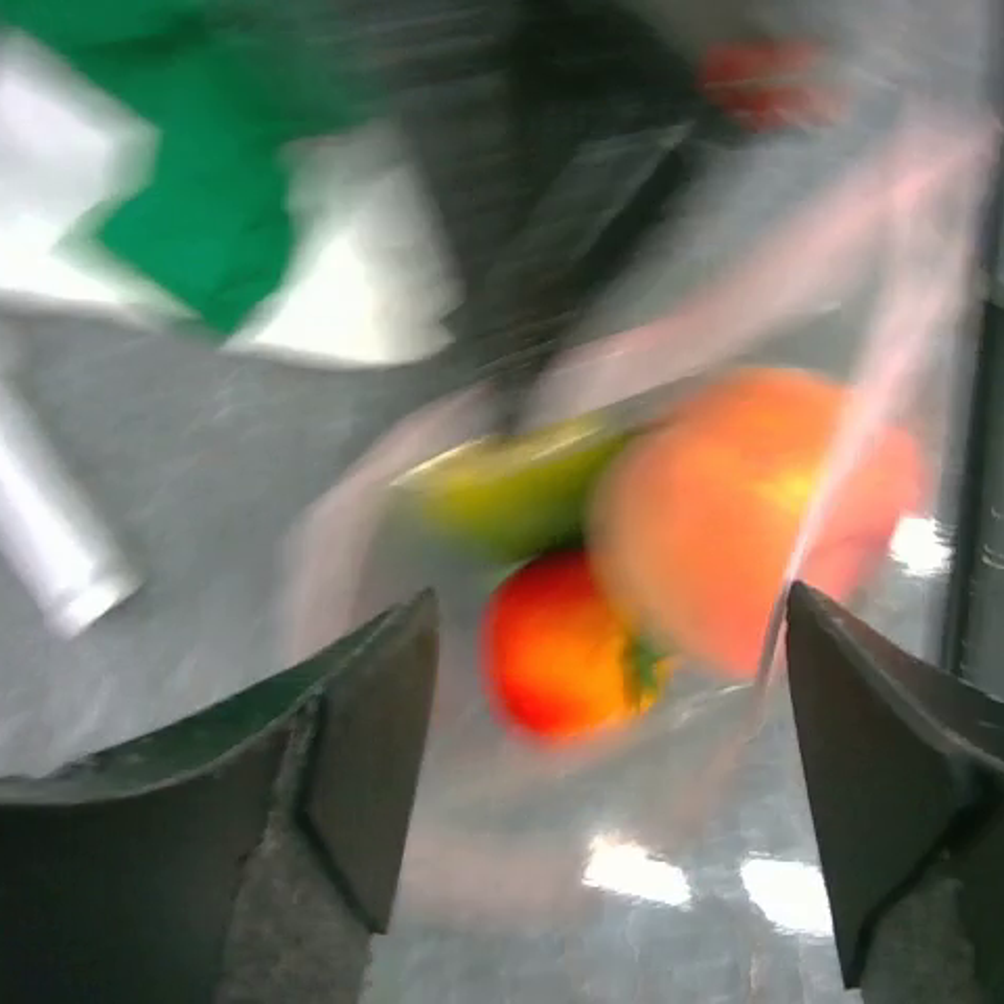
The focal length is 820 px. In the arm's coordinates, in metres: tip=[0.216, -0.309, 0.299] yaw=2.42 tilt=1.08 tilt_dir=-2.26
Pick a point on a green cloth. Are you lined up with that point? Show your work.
Green cloth: pixel (189, 189)
Going straight down, the gripper lands at: (654, 650)
Offset right in the picture ≈ -0.240 m
Offset up in the picture ≈ 0.239 m
Picture right, in the arm's axes = (cos(yaw), sin(yaw)) = (cos(2.42), sin(2.42)) = (-0.751, 0.661)
Picture up, in the arm's axes = (-sin(yaw), cos(yaw)) = (-0.661, -0.751)
Move = offset right × picture right + offset up × picture up = -0.240 × (-0.751, 0.661) + 0.239 × (-0.661, -0.751) = (0.022, -0.338) m
Goal = tip + move = (0.216, -0.309) + (0.022, -0.338) = (0.238, -0.647) m
Distance to move = √(0.022² + (-0.338)²) = 0.339 m
Lined up (within 0.02 m)? 0.339 ≥ 0.02, so no
